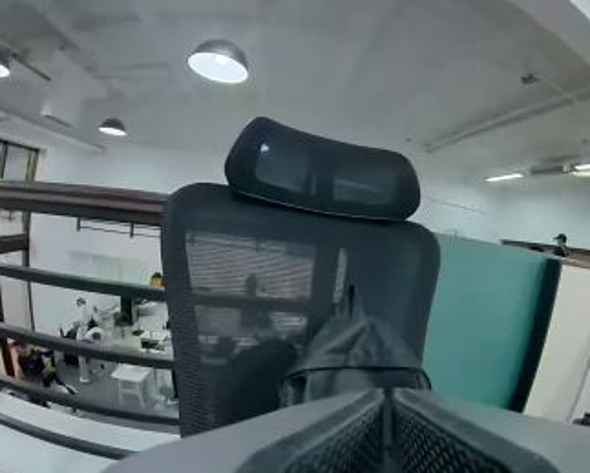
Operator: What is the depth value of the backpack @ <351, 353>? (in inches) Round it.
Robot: About 14 in.
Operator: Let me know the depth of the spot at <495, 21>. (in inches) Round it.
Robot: About 80 in.
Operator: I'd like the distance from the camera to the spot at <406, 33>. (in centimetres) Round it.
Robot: About 274 cm.
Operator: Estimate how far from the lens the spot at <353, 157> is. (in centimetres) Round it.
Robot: About 53 cm.
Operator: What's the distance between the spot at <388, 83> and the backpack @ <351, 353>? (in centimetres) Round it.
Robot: About 441 cm.
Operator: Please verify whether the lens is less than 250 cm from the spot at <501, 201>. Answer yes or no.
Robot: No.
